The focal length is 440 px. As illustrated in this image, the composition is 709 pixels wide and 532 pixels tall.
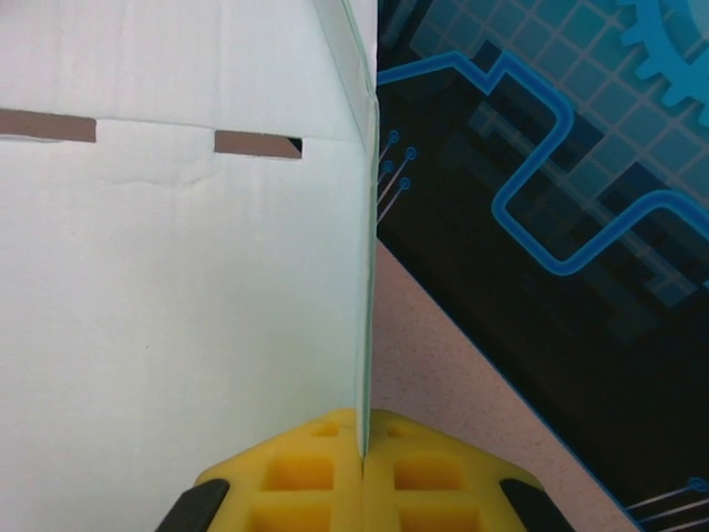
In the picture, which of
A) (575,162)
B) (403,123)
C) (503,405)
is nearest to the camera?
(575,162)

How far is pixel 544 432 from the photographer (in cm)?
54.8

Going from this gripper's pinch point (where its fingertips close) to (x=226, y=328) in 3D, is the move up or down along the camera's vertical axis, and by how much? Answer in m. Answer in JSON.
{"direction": "up", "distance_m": 0.021}

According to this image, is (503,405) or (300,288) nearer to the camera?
(300,288)

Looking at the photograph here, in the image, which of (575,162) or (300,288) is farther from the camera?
(575,162)

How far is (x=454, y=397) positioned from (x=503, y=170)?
28.3cm

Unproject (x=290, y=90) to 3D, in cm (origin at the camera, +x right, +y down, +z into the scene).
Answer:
(-1.5, -4.2, 10.1)

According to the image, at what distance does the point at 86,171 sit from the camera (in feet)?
0.306

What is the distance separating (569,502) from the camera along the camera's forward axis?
0.495 meters

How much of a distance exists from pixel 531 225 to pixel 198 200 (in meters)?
0.498

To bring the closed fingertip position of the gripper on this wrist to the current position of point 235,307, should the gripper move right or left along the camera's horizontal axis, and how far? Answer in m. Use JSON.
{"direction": "left", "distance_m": 0.030}

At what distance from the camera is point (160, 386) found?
10.2 centimetres

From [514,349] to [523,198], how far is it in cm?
20.4

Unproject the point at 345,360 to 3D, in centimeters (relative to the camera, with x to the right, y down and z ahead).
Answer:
(-0.3, 2.2, 10.8)

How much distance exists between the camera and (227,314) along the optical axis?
0.336 feet

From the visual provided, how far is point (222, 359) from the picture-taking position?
0.338 ft

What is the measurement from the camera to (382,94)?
24.11 inches

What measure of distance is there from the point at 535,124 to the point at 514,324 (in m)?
0.253

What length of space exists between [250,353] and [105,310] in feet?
0.111

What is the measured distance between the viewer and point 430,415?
19.08 inches

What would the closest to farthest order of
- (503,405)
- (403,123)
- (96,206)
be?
(96,206) < (503,405) < (403,123)

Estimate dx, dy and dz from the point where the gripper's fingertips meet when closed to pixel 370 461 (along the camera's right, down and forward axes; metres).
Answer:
(0.001, -0.004, -0.025)

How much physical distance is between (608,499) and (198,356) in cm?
60.5

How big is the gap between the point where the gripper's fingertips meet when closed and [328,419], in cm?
1.3

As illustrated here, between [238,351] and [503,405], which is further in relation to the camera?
[503,405]

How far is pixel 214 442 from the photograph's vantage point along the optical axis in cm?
10.4

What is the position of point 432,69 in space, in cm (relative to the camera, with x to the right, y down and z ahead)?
(9.8, -25.9, 55.6)
